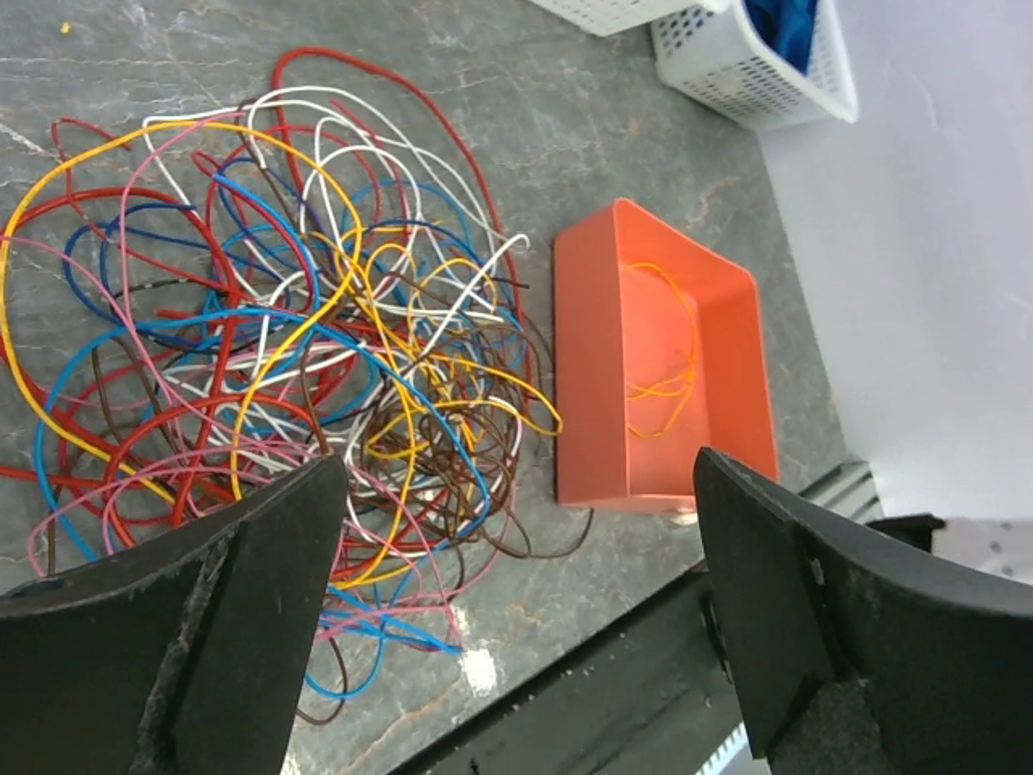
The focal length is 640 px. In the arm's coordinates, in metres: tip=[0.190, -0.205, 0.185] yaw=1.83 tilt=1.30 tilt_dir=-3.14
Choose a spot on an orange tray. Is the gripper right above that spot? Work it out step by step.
Orange tray: at (601, 370)
Where the gripper would land: (253, 528)
Error right in the picture ≈ 0.180 m
Error up in the picture ≈ 0.104 m
Picture right, in the arm's axes = (cos(yaw), sin(yaw)) = (cos(1.83), sin(1.83)) = (-0.256, 0.967)
Picture up, in the arm's axes = (-sin(yaw), cos(yaw)) = (-0.967, -0.256)
Move = error right * picture right + error up * picture up = 0.180 * (-0.256, 0.967) + 0.104 * (-0.967, -0.256) = (-0.147, 0.147) m
Goal = tip + move = (0.190, -0.205) + (-0.147, 0.147) = (0.043, -0.058) m
Distance to move = sqrt((-0.147)^2 + 0.147^2) = 0.208 m
Lined up (within 0.02 m)? 0.208 >= 0.02, so no
